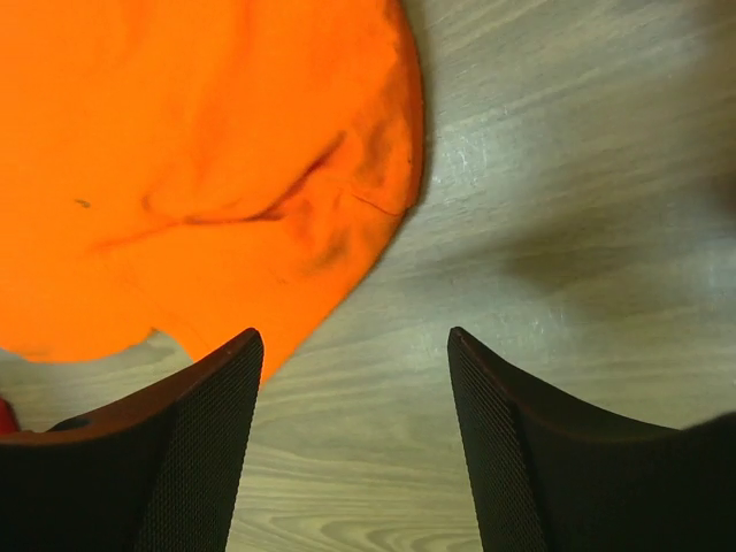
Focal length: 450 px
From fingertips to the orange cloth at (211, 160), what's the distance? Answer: ~0.117 m
